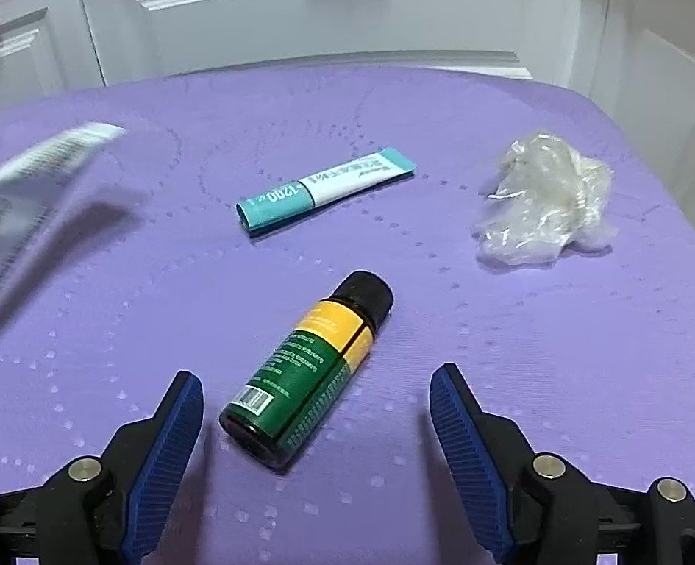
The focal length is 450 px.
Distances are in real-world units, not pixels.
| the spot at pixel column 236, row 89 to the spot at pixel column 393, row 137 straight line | 5.3 inches |
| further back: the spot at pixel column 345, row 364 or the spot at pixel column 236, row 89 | the spot at pixel column 236, row 89 |
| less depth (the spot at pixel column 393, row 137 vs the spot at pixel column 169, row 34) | the spot at pixel column 393, row 137 |
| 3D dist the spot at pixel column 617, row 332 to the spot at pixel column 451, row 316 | 2.8 inches |
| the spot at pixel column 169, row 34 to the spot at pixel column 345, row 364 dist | 24.8 inches |
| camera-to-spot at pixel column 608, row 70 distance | 23.9 inches |
